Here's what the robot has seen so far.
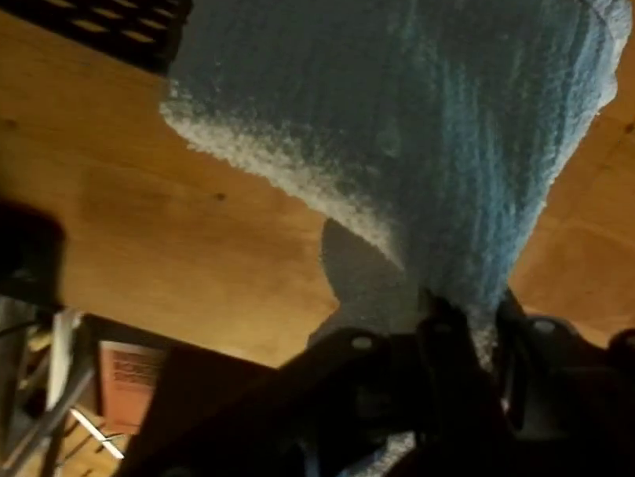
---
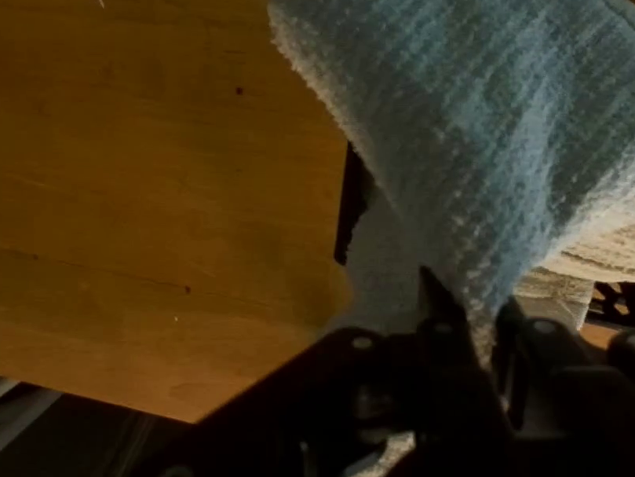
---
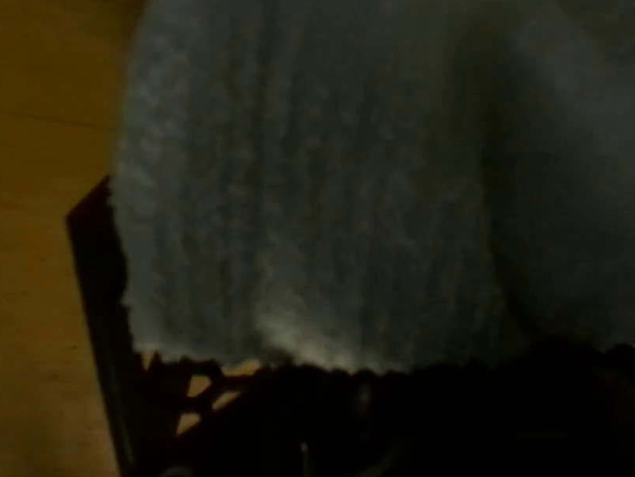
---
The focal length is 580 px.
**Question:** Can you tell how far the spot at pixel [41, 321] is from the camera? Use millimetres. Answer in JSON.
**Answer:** {"estimate_mm": 273}

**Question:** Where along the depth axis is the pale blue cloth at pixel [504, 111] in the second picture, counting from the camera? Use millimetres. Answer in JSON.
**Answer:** {"estimate_mm": 140}

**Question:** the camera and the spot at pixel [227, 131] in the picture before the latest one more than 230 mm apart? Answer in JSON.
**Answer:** {"estimate": true}

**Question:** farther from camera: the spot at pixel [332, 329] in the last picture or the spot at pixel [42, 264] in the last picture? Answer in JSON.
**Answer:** {"estimate": "spot at pixel [42, 264] in the last picture"}

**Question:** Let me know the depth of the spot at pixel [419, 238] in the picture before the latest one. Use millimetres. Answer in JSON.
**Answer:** {"estimate_mm": 143}

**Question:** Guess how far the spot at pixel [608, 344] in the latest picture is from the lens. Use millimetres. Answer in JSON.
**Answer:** {"estimate_mm": 119}

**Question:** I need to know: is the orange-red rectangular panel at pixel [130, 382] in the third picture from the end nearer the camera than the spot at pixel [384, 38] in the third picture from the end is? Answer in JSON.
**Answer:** {"estimate": false}

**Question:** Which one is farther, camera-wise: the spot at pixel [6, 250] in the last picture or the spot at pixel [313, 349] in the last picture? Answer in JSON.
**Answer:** {"estimate": "spot at pixel [6, 250] in the last picture"}

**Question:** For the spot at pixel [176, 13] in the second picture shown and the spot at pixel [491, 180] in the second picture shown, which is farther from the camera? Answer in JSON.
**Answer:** {"estimate": "spot at pixel [176, 13] in the second picture shown"}

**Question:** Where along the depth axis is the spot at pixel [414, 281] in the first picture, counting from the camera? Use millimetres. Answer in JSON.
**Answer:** {"estimate_mm": 145}

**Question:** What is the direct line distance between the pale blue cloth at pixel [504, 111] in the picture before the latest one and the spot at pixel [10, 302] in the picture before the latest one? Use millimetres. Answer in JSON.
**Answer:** {"estimate_mm": 509}

